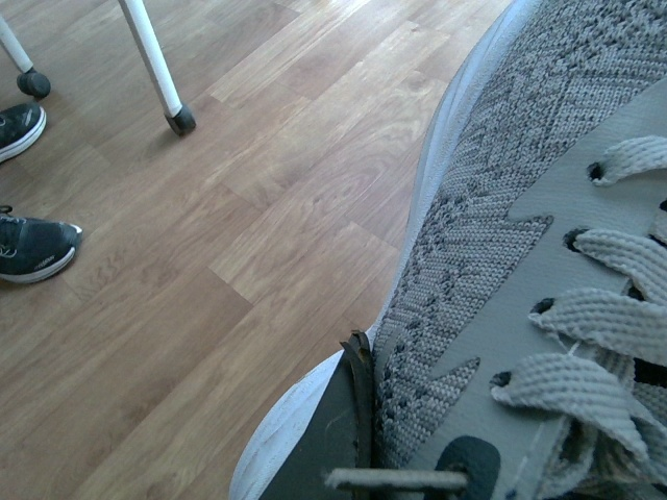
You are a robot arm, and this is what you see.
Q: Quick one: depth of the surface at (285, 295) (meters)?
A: 0.64 m
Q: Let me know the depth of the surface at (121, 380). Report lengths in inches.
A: 24 in
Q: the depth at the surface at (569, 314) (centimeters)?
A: 7 cm
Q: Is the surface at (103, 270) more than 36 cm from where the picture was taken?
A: Yep
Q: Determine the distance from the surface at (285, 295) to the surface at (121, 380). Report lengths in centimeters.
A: 27 cm
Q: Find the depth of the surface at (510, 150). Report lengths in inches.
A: 3 in
